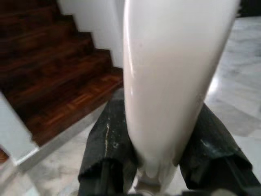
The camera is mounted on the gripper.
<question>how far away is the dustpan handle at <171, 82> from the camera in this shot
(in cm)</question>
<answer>7.2</answer>
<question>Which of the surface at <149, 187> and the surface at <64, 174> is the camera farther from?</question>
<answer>surface at <64, 174></answer>
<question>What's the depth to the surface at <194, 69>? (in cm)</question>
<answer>6.8</answer>
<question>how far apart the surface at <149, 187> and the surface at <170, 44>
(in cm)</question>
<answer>6.0</answer>
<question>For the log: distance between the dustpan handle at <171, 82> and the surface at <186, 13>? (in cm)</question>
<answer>2.7</answer>
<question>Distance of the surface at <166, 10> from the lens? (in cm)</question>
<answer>6.1</answer>
